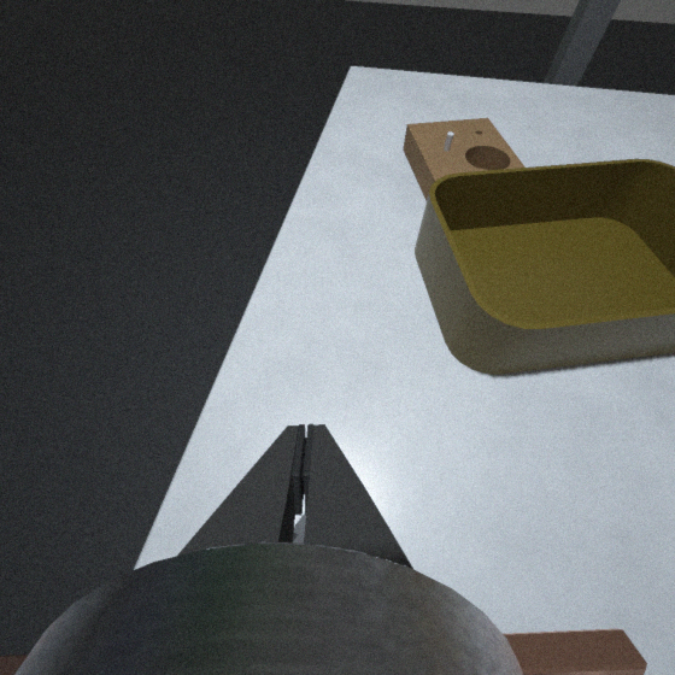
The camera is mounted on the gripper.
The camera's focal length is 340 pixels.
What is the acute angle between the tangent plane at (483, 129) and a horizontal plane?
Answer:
1 degree
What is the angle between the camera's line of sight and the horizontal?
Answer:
58 degrees
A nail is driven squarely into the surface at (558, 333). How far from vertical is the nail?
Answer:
89 degrees
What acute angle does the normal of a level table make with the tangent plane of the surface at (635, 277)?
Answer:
90 degrees
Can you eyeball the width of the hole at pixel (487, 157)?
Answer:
5.0 cm
